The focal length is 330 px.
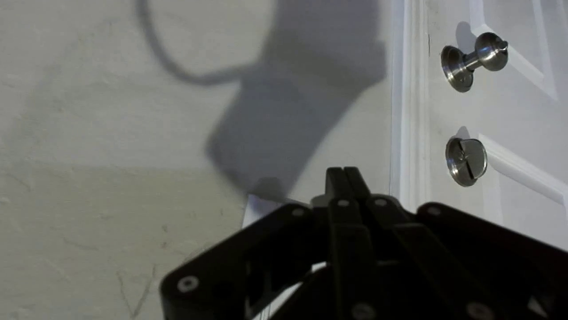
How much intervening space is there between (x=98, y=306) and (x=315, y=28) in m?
0.292

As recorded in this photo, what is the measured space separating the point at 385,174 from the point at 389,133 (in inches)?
1.91

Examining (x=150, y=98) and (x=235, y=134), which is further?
(x=235, y=134)

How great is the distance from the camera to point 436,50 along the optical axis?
0.465 m

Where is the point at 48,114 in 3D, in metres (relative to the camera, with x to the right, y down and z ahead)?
(-0.138, -0.027, 0.189)

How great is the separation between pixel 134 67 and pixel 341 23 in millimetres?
223

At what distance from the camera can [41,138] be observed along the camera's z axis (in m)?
0.185

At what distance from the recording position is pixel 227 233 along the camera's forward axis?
0.752 ft

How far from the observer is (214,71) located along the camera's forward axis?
0.254m

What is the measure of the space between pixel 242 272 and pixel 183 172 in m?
0.142

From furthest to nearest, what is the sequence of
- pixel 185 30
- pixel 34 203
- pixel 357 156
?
pixel 357 156
pixel 185 30
pixel 34 203

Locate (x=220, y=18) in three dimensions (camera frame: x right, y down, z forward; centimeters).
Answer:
(-5.4, -11.7, 26.8)

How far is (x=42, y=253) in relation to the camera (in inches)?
6.81

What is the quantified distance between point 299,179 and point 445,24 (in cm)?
38.9

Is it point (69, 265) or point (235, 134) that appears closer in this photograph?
point (69, 265)

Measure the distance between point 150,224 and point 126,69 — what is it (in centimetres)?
10.4

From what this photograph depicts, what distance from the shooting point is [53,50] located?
198 millimetres

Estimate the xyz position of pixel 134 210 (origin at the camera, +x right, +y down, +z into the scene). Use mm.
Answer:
(-93, 30, 200)

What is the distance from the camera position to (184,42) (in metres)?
0.246

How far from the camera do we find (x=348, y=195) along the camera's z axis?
0.140m

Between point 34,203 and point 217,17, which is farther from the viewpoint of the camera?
point 217,17

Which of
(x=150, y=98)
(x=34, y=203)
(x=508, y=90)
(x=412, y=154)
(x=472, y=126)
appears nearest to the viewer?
(x=34, y=203)

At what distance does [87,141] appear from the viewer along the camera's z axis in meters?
0.196
